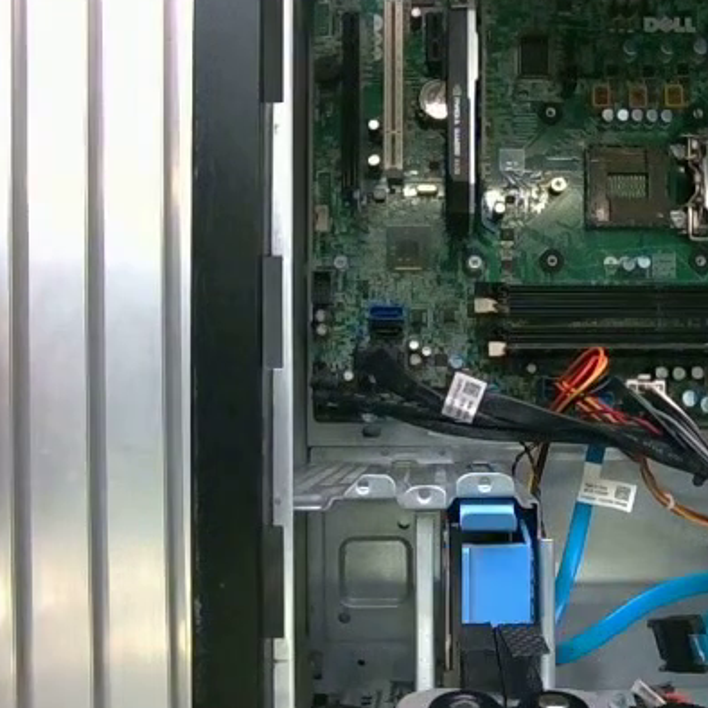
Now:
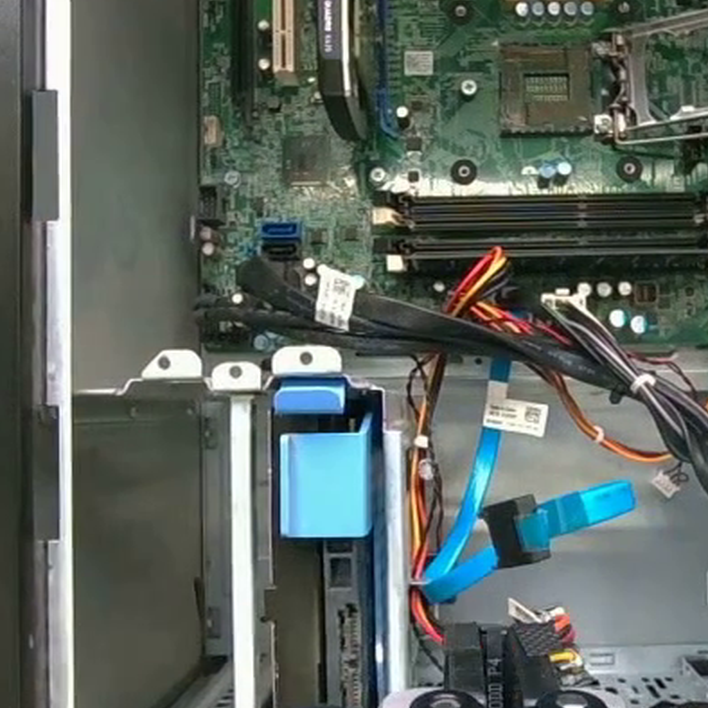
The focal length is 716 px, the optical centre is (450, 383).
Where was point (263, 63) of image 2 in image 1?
[373, 159]
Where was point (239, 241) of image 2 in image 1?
[346, 320]
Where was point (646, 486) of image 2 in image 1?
[707, 546]
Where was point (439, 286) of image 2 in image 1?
[531, 368]
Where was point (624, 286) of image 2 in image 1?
[696, 371]
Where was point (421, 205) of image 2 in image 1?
[515, 293]
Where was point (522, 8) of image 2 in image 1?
[608, 113]
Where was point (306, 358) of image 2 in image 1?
[484, 482]
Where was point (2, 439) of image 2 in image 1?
[243, 557]
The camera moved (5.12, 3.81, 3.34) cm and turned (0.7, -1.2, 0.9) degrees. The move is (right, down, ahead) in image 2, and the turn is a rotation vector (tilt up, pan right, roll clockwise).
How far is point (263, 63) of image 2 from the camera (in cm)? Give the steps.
Same point in image 1: (373, 159)
Lens distortion: small
Corrected for the turn = (373, 159) rotated by (-0.7, 1.2, -0.9) degrees = (385, 170)
Shift in x = 385 − 263 = 122 px
Pixels from centre = 385 − 450 = -65 px
Depth = (focal length × move right − pixels from centre × move ahead) ÷ shift = (716 × 5.12 − (-65) × 3.34) ÷ 122 = (3665.92 − (-217.1)) ÷ 122 = 3883.02 ÷ 122 = 31.8 cm
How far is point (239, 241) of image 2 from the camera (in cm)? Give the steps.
Same point in image 1: (346, 320)
Lens distortion: small
Corrected for the turn = (346, 320) rotated by (-0.7, 1.2, -0.9) degrees = (360, 330)
Shift in x = 360 − 239 = 121 px
Pixels from centre = 360 − 450 = -90 px
Depth = (focal length × move right − pixels from centre × move ahead) ÷ shift = (716 × 5.12 − (-90) × 3.34) ÷ 121 = (3665.92 − (-300.6)) ÷ 121 = 3966.52 ÷ 121 = 32.8 cm
